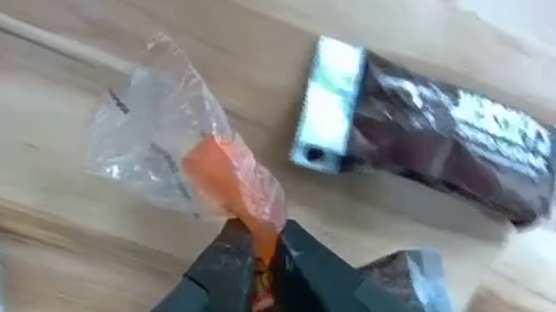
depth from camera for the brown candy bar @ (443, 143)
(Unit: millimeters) Around 124 mm.
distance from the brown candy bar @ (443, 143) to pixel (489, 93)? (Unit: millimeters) Around 24 mm.
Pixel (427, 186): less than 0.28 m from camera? Yep.
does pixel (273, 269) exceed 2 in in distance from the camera Yep.
